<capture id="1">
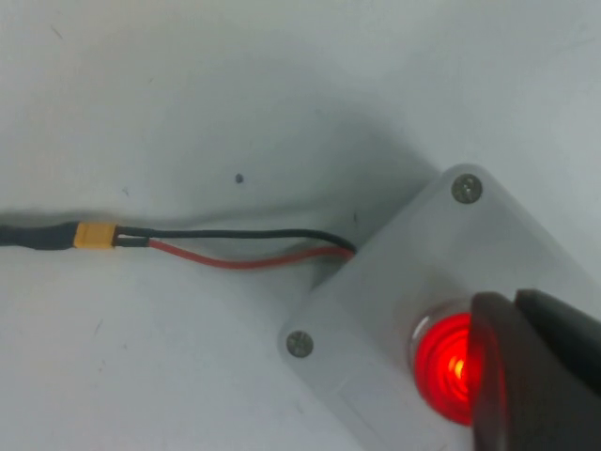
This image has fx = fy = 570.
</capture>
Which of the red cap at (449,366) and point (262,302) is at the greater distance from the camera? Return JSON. {"result": "point (262,302)"}
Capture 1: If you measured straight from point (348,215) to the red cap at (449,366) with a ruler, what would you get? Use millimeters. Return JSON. {"result_mm": 94}
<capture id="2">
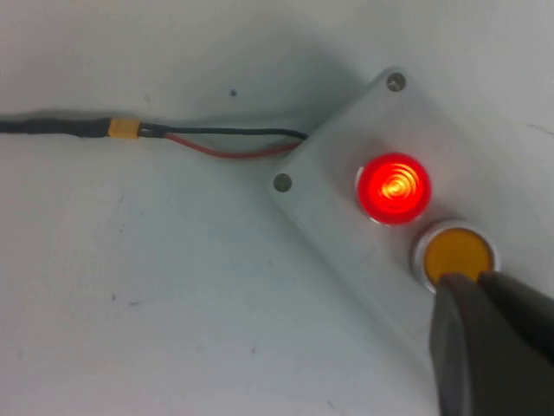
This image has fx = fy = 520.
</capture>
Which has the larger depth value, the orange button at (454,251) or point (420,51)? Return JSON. {"result": "point (420,51)"}
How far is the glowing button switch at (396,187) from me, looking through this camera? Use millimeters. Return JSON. {"result_mm": 194}
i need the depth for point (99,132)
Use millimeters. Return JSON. {"result_mm": 291}
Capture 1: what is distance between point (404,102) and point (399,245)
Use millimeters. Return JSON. {"result_mm": 83}
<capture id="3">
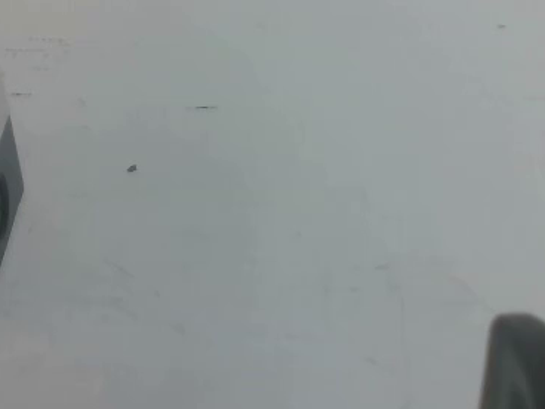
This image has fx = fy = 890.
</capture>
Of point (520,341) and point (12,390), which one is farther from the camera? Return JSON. {"result": "point (12,390)"}
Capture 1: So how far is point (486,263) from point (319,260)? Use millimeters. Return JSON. {"result_mm": 84}
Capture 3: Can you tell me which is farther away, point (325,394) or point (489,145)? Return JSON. {"result": "point (489,145)"}
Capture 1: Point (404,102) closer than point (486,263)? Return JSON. {"result": false}
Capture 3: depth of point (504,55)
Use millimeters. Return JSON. {"result_mm": 394}
